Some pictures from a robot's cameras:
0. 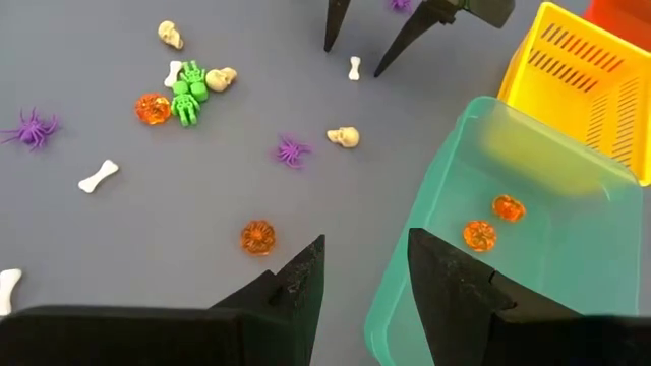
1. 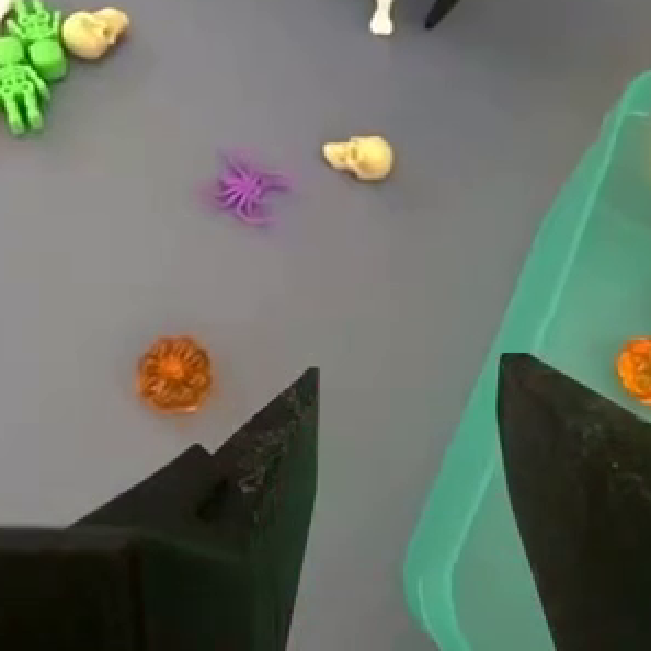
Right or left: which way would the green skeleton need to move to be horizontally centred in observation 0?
Right
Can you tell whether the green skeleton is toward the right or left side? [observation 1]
Left
